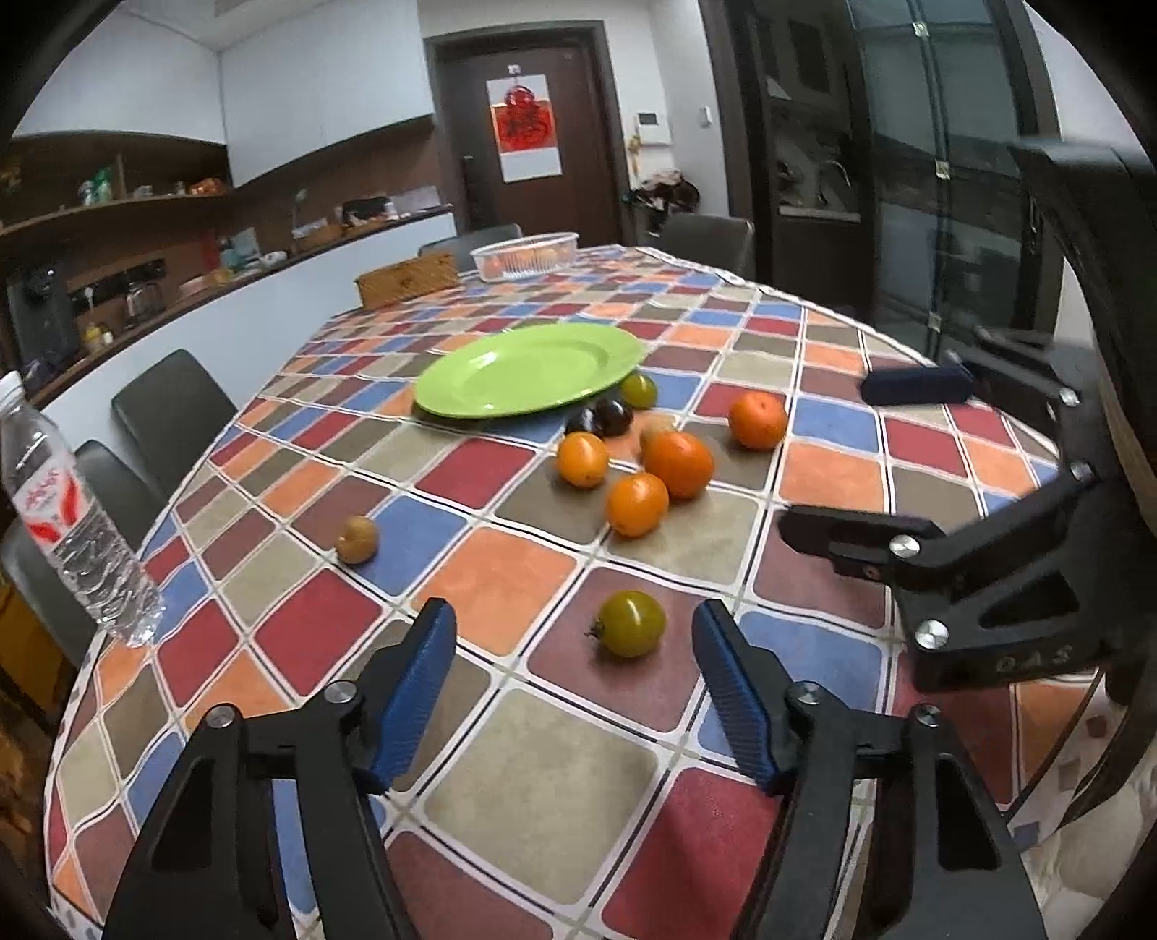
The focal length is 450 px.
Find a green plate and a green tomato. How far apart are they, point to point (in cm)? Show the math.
Green plate: pixel (528, 370), depth ~ 42.7 cm
Green tomato: pixel (633, 621), depth ~ 16.7 cm
Offset across the image ~ 18.3 cm
Depth offset = 42.7 - 16.7 = 26.0 cm
Total distance = sqrt(offset across the image**2 + depth offset**2) = sqrt(18.3**2 + 26.0**2) = 31.8 cm
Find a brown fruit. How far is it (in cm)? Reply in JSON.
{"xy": [359, 533], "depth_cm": 23.4}
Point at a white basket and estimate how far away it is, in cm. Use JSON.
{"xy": [515, 259], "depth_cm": 90.2}
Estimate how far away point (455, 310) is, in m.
0.750
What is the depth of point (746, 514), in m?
0.233
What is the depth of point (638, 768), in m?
0.137
